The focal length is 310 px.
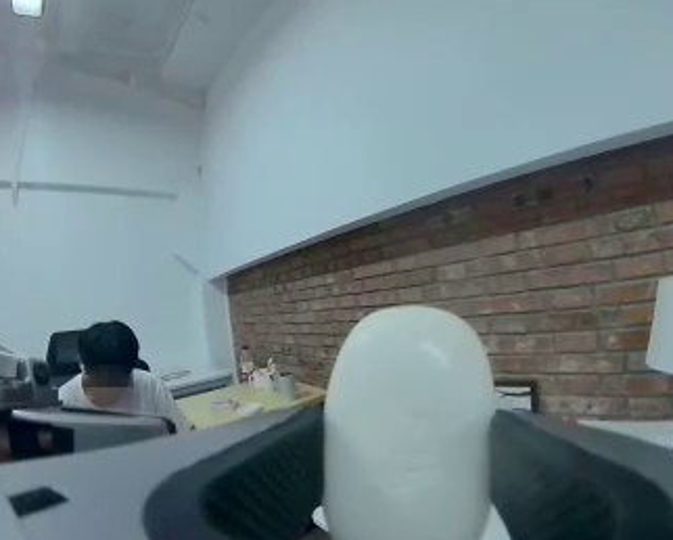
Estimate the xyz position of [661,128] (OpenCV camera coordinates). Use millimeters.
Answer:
(639, -297, 392)

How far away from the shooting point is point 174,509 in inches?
1.98

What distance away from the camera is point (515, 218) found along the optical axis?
775 millimetres

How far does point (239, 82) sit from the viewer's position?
1961 mm

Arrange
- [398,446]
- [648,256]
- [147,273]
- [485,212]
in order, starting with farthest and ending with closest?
[147,273] > [485,212] > [648,256] > [398,446]

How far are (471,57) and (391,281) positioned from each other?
30.92 inches

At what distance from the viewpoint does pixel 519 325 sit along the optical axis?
2.543 ft

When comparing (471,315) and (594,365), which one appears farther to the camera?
(471,315)

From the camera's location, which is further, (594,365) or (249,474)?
(594,365)

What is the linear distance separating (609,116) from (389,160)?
2.075ft

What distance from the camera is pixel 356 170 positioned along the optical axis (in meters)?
1.08

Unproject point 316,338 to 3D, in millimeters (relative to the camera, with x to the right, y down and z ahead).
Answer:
(-101, 328, 1553)

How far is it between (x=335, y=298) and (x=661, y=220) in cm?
122.3

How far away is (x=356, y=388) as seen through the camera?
9.3 cm

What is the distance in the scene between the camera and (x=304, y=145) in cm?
133.5

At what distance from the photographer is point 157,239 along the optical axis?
228.7 cm

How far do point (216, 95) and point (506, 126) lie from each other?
2.39m

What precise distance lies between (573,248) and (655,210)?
0.736 feet

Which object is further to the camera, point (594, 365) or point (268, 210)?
point (268, 210)

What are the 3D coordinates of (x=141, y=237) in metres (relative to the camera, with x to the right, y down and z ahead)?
(-1.409, -0.220, 2.218)

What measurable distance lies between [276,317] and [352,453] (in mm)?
1815

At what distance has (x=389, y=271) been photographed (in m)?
1.16

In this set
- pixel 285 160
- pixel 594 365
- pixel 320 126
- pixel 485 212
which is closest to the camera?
pixel 594 365
